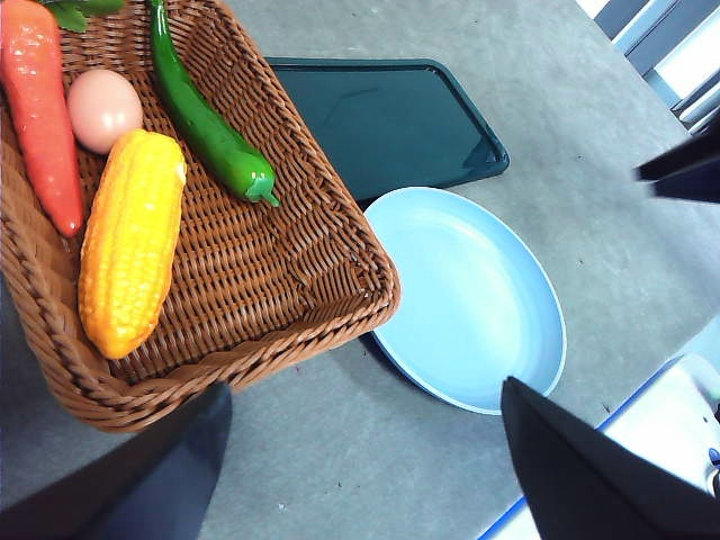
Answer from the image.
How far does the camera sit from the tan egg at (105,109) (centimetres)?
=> Roughly 30.8 cm.
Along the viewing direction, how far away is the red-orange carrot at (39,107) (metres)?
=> Approximately 0.287 m.
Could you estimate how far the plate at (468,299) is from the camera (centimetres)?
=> About 43.0 cm from the camera.
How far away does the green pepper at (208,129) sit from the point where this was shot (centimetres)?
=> 35.1 cm.
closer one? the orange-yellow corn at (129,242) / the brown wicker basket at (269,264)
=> Should be the orange-yellow corn.
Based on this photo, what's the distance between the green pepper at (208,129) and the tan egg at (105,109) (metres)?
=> Estimated: 0.065 m.
